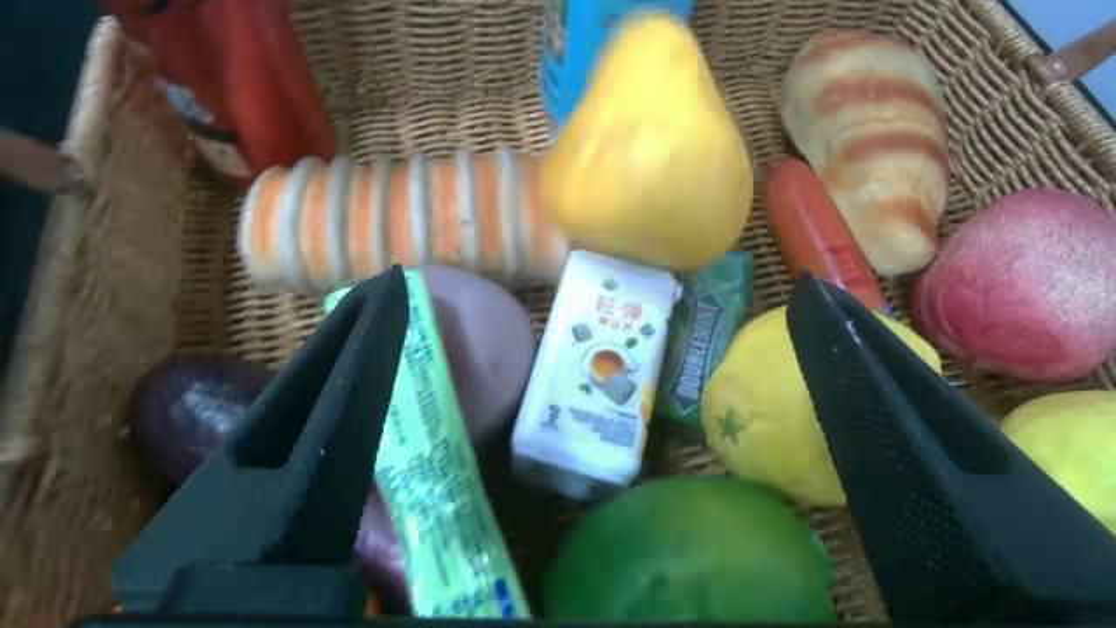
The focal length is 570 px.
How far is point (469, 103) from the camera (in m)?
0.302
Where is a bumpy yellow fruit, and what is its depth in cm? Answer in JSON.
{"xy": [1059, 426], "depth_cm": 17.7}
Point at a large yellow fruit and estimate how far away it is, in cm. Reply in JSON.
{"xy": [649, 164], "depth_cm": 17.2}
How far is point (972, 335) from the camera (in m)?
0.208
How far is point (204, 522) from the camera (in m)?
0.068
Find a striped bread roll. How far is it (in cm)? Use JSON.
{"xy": [862, 105], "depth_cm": 24.1}
